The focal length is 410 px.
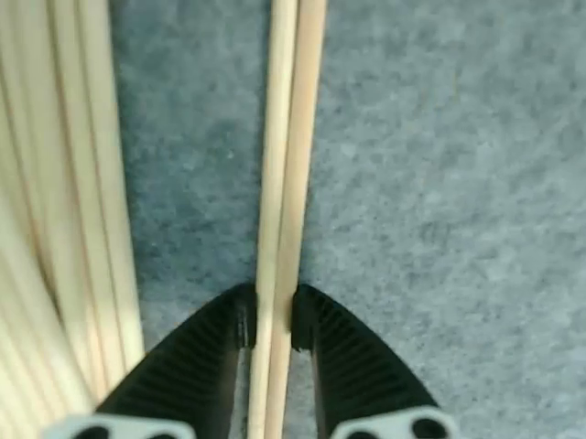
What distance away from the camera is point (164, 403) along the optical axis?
8.4 centimetres

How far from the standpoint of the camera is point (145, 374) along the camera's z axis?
8.9 cm

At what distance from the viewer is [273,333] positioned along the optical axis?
0.482 feet

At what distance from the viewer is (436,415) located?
0.07 metres

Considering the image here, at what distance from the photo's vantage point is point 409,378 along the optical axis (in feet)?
0.29

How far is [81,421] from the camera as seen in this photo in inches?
2.83

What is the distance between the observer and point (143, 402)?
0.08m

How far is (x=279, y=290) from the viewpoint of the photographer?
140 mm

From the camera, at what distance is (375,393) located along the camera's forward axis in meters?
0.09
